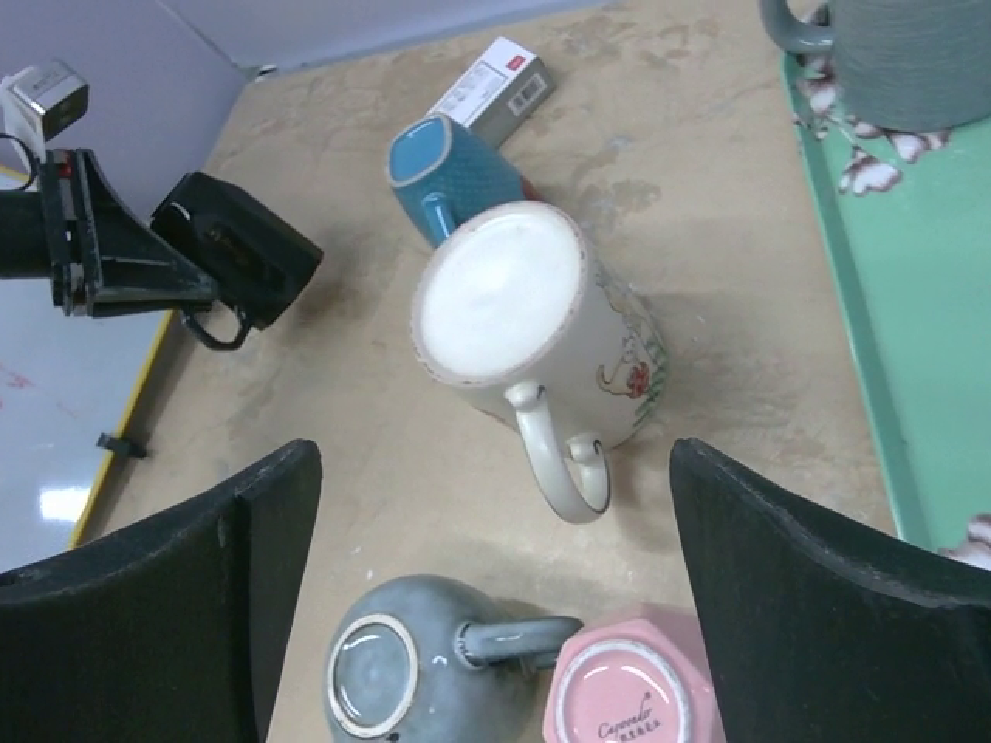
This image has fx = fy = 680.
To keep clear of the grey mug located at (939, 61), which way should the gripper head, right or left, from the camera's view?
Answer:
Left
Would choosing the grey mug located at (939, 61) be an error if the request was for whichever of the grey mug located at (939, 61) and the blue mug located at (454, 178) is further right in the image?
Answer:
No
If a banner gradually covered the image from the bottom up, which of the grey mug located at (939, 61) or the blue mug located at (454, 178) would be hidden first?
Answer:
The blue mug
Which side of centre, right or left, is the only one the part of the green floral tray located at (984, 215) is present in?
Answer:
Right
